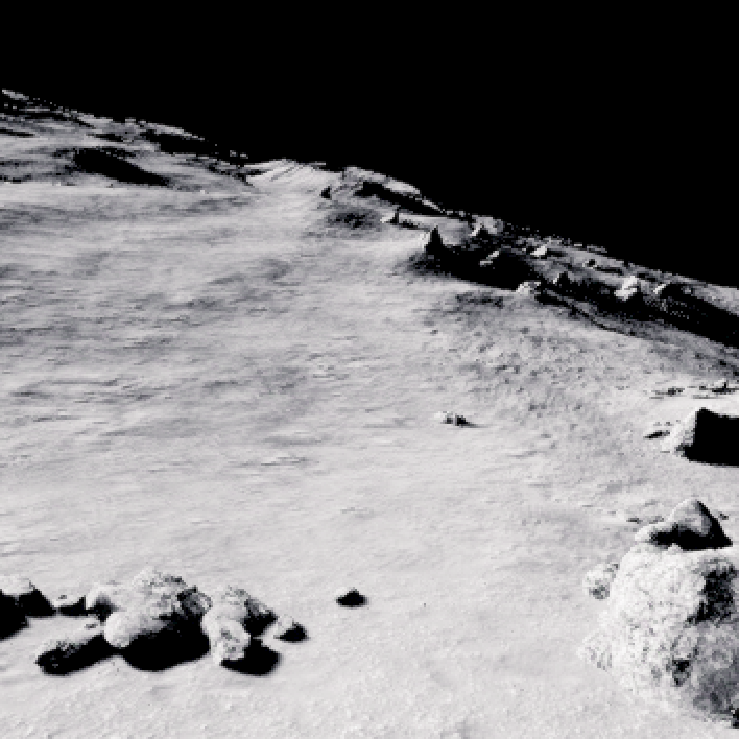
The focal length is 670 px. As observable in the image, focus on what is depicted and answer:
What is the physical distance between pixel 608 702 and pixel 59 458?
698 inches

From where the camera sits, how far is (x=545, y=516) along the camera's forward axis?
2065 centimetres

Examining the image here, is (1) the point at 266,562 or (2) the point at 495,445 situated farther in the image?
(2) the point at 495,445

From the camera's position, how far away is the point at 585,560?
16.7 metres

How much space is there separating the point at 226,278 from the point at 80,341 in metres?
26.5

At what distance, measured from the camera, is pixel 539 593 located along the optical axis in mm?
14001

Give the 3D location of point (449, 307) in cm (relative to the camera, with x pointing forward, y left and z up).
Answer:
(6695, -726, 578)

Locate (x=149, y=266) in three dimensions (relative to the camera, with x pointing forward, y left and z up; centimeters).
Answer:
(6321, 2165, 1003)

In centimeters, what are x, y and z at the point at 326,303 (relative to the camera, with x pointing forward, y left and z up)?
(5937, 410, 569)

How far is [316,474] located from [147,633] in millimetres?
12708

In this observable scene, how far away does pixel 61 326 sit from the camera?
128ft

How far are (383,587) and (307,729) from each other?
17.4ft

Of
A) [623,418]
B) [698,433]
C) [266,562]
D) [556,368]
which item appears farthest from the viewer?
[556,368]

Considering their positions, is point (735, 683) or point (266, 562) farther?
point (266, 562)

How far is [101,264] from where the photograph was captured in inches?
2382

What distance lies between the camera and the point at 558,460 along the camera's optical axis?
2947 centimetres

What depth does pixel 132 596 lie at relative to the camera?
35.5 ft

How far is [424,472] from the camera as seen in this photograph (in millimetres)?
24757

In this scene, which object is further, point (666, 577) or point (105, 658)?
point (666, 577)

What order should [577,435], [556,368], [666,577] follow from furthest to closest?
[556,368], [577,435], [666,577]

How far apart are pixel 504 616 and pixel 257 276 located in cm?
5670

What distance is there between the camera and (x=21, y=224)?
72272 mm

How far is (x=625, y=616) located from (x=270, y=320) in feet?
139
